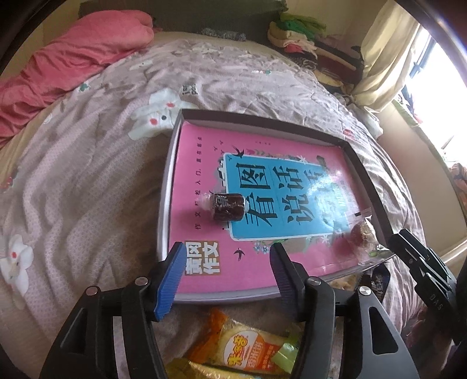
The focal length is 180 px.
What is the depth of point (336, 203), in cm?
22.5
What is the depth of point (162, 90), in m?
0.270
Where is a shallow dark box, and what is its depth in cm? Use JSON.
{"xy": [263, 122], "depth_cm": 25.1}
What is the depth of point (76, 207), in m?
0.141
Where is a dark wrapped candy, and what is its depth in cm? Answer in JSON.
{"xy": [226, 208], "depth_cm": 15.9}
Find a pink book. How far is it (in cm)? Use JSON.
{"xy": [198, 163], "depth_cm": 20.7}
